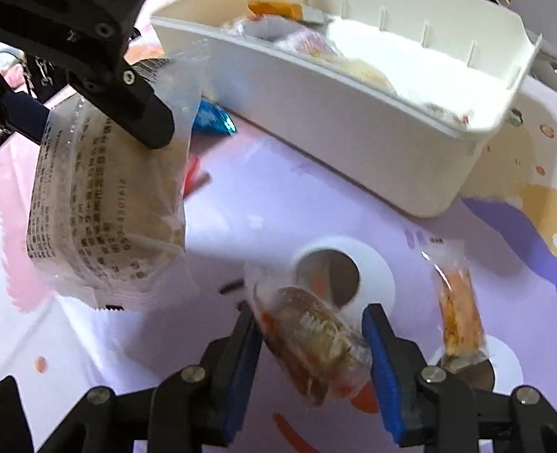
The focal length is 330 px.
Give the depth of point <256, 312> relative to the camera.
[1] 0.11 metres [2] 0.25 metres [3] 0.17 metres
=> 1
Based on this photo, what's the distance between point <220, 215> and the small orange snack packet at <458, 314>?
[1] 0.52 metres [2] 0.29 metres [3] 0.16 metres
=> 3
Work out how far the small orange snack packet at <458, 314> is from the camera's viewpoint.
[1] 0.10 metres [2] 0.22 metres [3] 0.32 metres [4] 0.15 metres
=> 4
